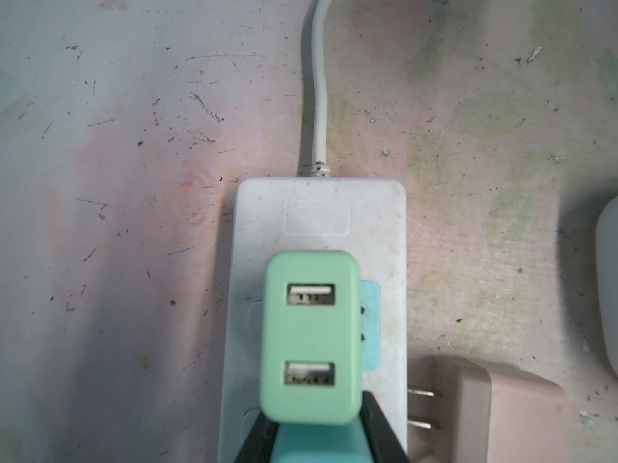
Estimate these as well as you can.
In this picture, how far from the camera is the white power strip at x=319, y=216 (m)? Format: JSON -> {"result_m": 0.116}
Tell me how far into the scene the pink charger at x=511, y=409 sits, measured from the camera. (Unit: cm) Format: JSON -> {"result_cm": 9.7}
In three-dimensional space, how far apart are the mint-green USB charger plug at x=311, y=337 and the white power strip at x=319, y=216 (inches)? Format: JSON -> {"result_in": 2.4}
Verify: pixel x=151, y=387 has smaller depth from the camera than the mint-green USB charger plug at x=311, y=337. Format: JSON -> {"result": false}
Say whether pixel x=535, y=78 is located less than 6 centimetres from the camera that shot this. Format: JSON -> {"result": false}
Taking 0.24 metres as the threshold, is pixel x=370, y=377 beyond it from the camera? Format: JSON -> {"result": false}
